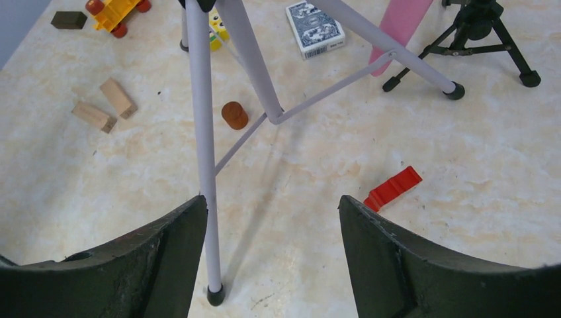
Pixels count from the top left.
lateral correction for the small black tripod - right: 20.9 cm
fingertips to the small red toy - 17.7 cm
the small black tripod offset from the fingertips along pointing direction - 22.0 cm
